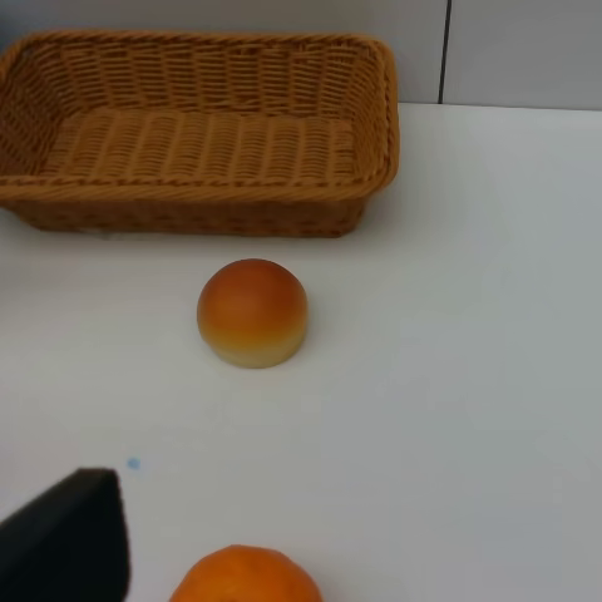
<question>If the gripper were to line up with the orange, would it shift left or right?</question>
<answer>left</answer>
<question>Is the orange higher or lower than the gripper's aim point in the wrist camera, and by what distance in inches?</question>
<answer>6.2 in down</answer>
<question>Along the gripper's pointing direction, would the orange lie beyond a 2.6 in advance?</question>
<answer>yes</answer>
